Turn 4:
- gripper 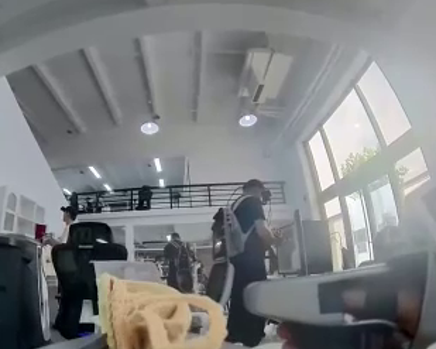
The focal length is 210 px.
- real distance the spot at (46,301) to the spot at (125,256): 0.8m
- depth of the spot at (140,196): 6.5m
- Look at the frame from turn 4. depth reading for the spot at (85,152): 6.3m
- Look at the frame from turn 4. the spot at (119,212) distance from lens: 5.8m
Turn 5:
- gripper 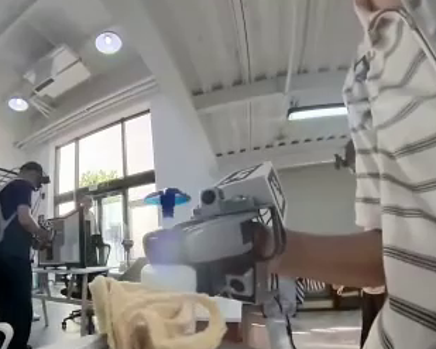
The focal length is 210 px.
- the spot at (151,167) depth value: 4.7m
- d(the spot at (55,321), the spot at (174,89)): 2.9m
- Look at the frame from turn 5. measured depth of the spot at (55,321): 1.6m
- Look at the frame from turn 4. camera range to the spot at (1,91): 2.0m
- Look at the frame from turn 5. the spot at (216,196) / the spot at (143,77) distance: 5.1m
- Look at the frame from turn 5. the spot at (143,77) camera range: 4.6m
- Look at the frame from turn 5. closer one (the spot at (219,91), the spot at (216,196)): The spot at (216,196)
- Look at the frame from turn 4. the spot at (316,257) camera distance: 1.6m
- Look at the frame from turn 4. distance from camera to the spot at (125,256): 1.2m
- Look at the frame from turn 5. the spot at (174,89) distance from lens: 2.0m
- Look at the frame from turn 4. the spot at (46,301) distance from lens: 1.0m
